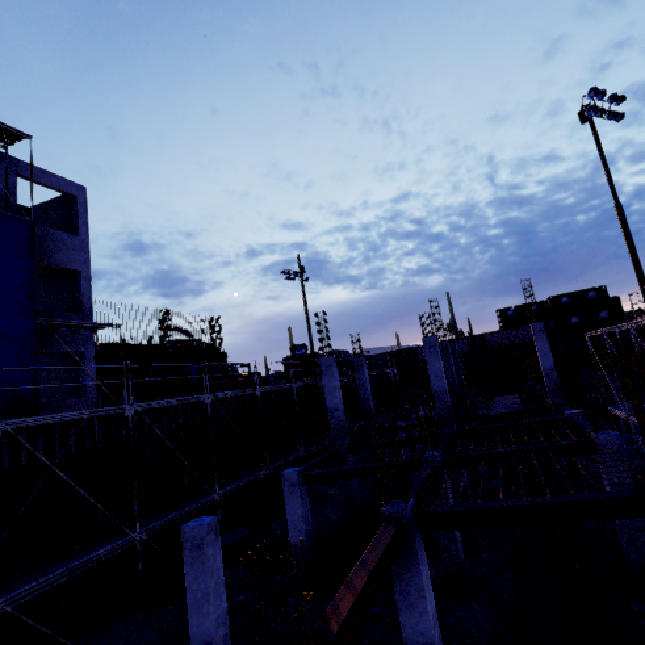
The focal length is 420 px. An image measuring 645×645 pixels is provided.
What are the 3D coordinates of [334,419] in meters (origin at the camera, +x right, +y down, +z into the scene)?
(0.66, 4.46, 19.86)

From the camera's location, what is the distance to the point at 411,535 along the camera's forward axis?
27.9 ft

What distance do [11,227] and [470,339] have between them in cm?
4304

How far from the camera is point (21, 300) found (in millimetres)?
16977

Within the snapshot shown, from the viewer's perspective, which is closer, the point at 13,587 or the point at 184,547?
the point at 184,547

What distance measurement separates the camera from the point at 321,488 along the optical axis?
26.4m

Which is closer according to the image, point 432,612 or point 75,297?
point 432,612

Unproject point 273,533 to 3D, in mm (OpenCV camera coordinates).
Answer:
(-2027, 9319, 19490)

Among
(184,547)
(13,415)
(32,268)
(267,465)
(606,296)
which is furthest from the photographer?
(606,296)

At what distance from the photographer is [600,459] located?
11.5 meters

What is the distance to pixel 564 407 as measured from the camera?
1862 cm

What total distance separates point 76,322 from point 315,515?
14409mm

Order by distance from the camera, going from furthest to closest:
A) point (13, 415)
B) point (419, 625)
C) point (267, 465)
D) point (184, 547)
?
point (267, 465) → point (13, 415) → point (184, 547) → point (419, 625)

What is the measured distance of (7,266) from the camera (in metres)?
16.7

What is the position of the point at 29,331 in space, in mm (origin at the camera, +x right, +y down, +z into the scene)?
(-11095, 287, 17031)

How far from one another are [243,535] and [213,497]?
310 cm

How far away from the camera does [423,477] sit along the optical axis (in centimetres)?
1128

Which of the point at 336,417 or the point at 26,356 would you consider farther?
the point at 336,417

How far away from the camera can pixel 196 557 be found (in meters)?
10.4

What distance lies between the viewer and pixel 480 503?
8.39m

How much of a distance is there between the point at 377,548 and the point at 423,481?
403 cm

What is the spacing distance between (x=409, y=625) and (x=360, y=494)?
16.5 m

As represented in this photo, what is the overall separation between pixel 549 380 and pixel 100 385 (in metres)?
22.3
